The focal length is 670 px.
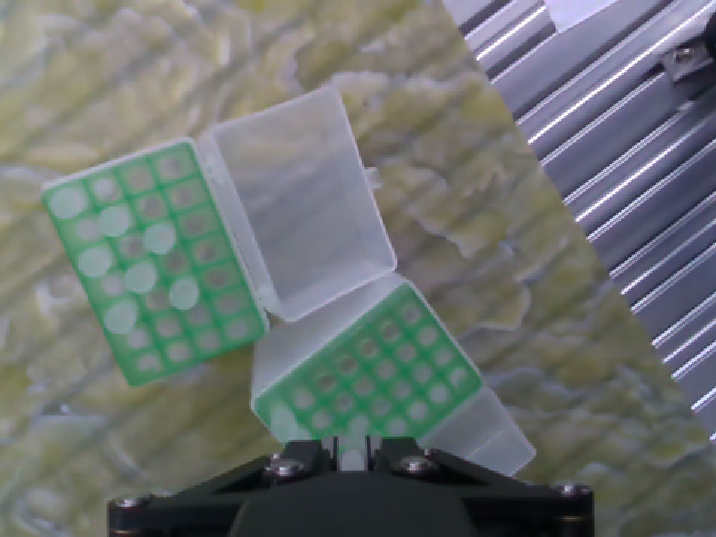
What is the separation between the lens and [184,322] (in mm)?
391

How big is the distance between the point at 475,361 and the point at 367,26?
28.7cm

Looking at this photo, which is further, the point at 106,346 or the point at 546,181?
the point at 546,181

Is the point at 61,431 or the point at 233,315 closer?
the point at 233,315

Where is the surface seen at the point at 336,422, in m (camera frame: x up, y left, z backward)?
(-0.096, 0.013, -0.422)

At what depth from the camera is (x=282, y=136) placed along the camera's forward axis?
512mm

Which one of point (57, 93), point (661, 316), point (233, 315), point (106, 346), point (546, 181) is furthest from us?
point (661, 316)

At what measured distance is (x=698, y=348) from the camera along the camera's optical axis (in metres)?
0.617

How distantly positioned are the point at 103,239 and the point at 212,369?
19.5cm

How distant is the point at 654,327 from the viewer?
0.604 metres

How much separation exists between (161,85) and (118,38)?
42 millimetres

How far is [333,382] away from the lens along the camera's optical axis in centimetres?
41.7

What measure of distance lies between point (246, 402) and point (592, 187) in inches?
13.35

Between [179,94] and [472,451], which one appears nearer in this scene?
[179,94]

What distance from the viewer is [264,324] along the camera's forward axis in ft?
1.325

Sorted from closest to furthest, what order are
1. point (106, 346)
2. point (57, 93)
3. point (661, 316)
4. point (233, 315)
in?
point (233, 315), point (57, 93), point (106, 346), point (661, 316)

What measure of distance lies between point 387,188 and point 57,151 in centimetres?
24.4

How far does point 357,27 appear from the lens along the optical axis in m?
0.506

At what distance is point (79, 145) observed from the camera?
48.9 centimetres

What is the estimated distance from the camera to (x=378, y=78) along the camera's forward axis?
516 mm

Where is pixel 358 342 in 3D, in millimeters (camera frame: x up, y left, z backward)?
(-45, 0, -415)

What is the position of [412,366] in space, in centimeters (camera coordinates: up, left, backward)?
(-6.1, -3.4, -42.3)

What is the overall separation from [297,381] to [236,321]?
5.4cm
